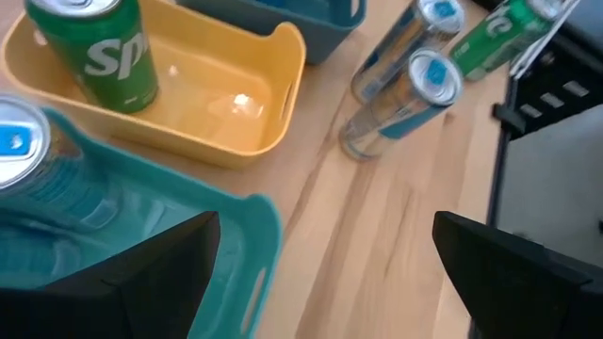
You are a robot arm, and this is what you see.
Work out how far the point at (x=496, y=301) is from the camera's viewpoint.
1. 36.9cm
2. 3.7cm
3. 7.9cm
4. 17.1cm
3
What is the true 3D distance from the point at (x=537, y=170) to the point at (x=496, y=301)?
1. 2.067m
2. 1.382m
1
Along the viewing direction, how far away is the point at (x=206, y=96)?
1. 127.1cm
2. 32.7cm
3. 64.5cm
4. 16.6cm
2
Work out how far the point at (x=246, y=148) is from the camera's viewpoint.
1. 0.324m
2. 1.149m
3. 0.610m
1
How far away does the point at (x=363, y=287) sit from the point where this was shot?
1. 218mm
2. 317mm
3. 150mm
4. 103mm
2
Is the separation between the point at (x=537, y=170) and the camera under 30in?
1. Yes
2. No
2
